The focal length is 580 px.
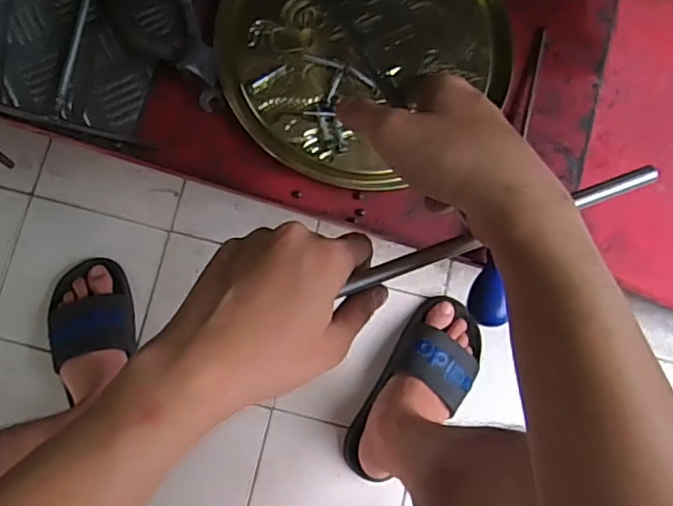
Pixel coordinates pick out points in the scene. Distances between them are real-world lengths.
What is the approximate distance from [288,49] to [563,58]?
25.8 centimetres

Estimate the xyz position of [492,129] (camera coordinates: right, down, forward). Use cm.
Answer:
(7.2, -5.8, 28.1)

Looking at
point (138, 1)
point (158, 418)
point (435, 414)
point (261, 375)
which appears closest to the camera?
point (158, 418)

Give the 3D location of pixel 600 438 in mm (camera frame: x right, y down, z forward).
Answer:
(105, 74, 247)

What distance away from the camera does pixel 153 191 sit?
0.806m

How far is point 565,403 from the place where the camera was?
256 millimetres

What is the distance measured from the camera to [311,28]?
0.523m

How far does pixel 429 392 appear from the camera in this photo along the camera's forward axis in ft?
2.428

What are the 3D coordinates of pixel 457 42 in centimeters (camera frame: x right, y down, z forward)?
(10.9, -19.1, 53.7)

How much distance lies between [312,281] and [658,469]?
16.0 cm

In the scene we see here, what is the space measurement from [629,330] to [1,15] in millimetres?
524

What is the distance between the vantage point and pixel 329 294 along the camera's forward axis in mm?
297

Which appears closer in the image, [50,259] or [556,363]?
[556,363]

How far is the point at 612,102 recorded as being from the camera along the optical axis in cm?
78.4

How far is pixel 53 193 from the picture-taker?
78.2 cm

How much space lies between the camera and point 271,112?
1.649 ft

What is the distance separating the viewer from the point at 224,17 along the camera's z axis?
19.94 inches

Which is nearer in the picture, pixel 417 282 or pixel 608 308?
pixel 608 308

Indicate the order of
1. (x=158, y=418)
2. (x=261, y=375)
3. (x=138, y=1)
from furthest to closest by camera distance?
(x=138, y=1) > (x=261, y=375) > (x=158, y=418)

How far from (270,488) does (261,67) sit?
1.791ft

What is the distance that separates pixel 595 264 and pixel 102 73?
41.8 centimetres

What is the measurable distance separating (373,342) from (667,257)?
16.68 inches

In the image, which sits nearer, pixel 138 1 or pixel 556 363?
pixel 556 363
